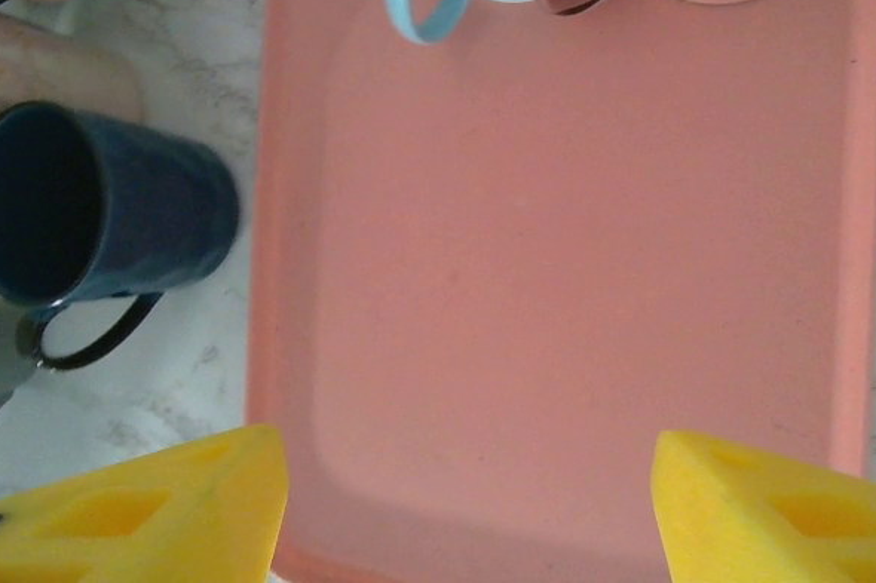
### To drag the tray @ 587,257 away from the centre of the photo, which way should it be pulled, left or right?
right

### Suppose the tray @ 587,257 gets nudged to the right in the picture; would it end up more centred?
no

